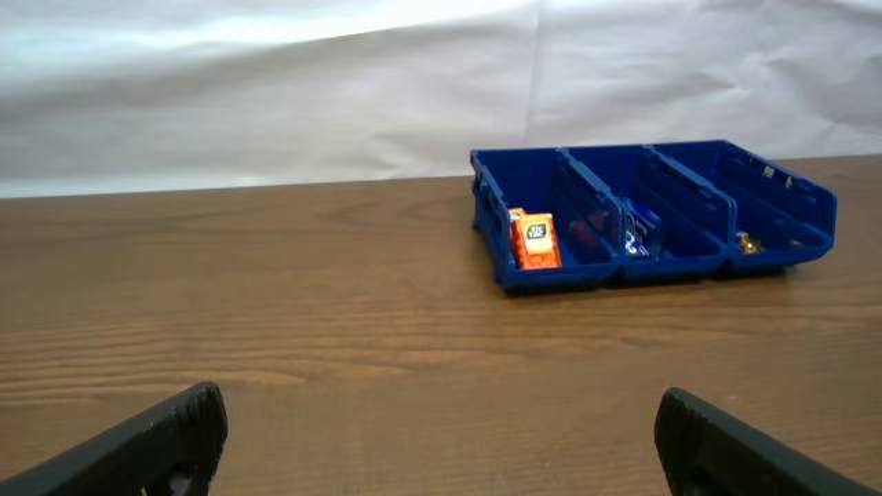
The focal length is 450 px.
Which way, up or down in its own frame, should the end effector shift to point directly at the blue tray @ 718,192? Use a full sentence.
In the gripper frame, the vertical direction toward the blue tray @ 718,192 is down.
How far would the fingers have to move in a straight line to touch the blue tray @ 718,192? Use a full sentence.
The straight-line distance between the gripper tips and the blue tray @ 718,192 is 394mm.
